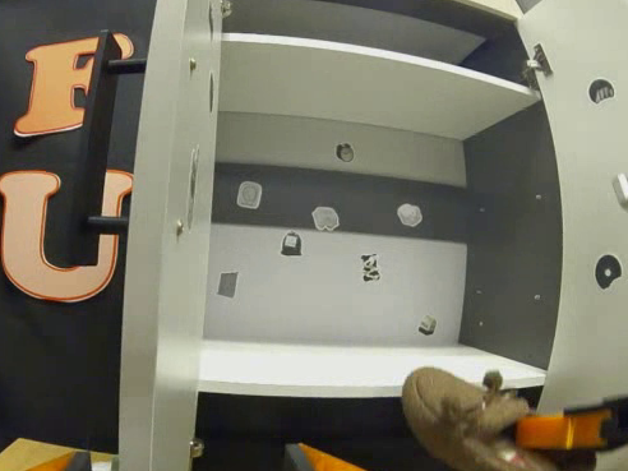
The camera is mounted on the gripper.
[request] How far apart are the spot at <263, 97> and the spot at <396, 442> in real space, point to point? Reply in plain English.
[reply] Looks like 0.708 meters.
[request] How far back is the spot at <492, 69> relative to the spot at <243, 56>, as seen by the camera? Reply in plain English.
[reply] It's 0.159 meters farther away.
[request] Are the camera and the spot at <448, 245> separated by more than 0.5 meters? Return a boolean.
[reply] True
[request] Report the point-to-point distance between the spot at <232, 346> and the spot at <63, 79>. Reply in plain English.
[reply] approx 0.760 meters
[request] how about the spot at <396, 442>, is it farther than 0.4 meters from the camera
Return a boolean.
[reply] True
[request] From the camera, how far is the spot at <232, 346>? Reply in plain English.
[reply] About 0.591 meters.
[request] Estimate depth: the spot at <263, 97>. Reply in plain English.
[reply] 0.672 meters or so.
